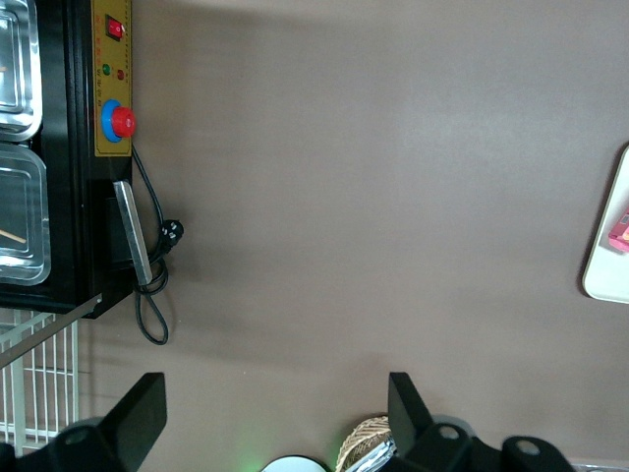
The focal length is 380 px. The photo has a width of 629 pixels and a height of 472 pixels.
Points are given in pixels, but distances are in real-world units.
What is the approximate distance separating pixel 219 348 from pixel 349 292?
247 millimetres

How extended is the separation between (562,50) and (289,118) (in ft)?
1.298

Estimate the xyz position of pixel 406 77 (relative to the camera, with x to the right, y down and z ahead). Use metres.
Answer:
(0.128, -0.236, 0.546)

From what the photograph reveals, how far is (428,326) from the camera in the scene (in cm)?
63.4

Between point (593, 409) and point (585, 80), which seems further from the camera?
point (593, 409)

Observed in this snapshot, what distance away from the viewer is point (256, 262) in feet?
2.035

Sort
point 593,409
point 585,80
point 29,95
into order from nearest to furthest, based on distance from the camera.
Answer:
point 29,95
point 585,80
point 593,409

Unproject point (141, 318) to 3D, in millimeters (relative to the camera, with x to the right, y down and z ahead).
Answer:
(-302, 132, 651)

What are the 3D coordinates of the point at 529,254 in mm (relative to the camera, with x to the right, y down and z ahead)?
(335, 21, 599)

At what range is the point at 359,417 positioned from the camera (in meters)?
0.677

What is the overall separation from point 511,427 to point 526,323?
0.216 meters

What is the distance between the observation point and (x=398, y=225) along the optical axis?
0.595 meters

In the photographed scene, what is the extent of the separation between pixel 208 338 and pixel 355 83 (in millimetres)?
477

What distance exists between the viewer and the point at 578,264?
0.599m

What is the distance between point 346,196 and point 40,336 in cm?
43.6

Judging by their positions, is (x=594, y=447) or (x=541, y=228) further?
(x=594, y=447)

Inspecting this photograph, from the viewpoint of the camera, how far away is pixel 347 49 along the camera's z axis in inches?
21.28

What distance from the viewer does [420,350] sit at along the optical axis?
64.4cm

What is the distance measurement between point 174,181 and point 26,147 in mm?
191

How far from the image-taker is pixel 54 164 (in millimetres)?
448

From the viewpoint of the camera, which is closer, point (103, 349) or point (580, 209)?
point (580, 209)

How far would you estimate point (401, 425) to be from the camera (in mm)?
116

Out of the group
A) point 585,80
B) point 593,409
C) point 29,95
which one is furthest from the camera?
point 593,409
